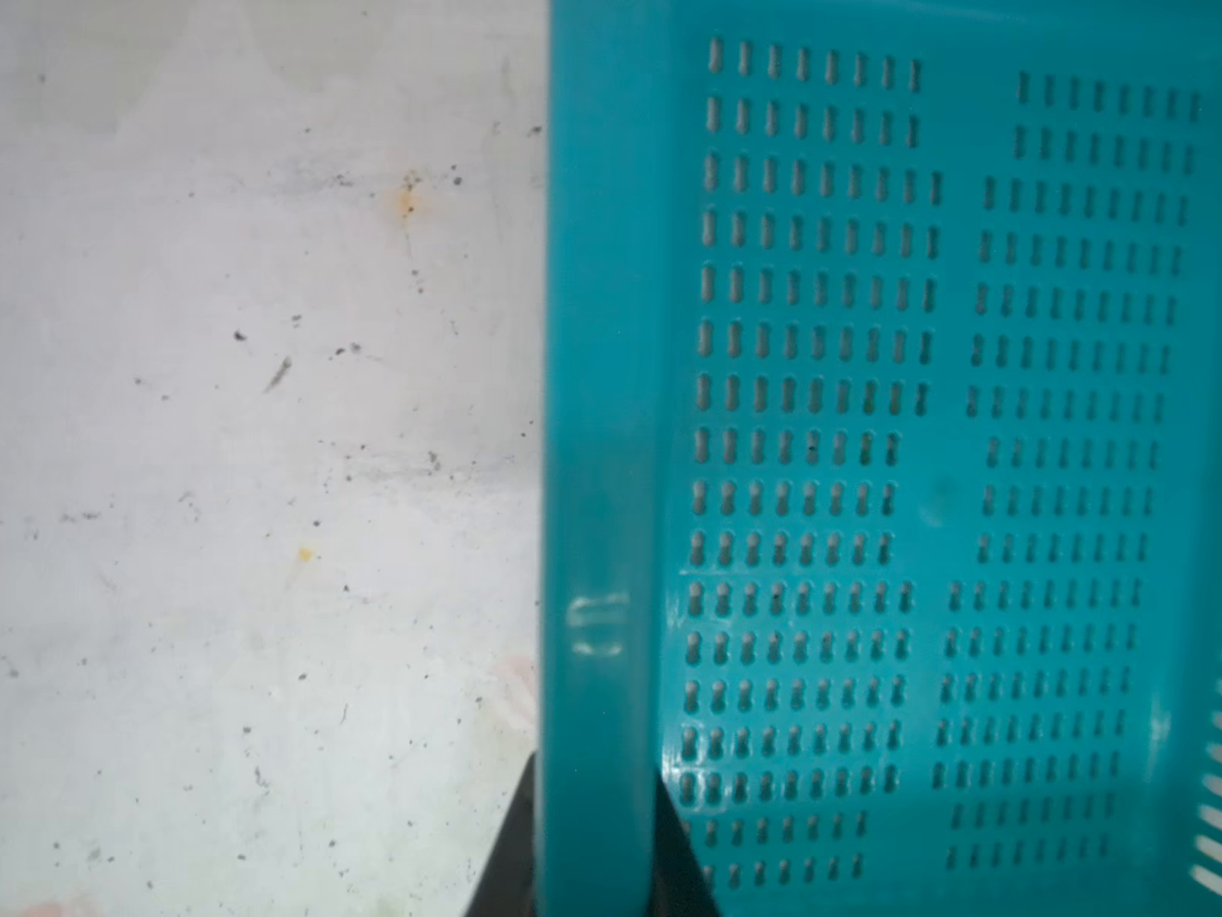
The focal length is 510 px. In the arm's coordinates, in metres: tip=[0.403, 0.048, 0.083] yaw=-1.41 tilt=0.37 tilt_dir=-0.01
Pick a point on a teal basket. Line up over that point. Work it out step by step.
Teal basket: at (942, 513)
Spot straight below the gripper: (569, 627)
Error right in the image ≈ 0.111 m
Error up in the image ≈ 0.036 m
Image right, in the arm's axes = (cos(yaw), sin(yaw)) = (cos(-1.41), sin(-1.41)) = (0.160, -0.987)
Image up, in the arm's axes = (-sin(yaw), cos(yaw)) = (0.987, 0.160)
Move = error right × image right + error up × image up = 0.111 × (0.160, -0.987) + 0.036 × (0.987, 0.160) = (0.053, -0.104) m
New position = tip + move = (0.403, 0.048) + (0.053, -0.104) = (0.456, -0.056) m
Length of the move = √(0.053² + (-0.104)²) = 0.117 m
Lined up before moving (within 0.02 m)? 0.117 ≥ 0.02, so no
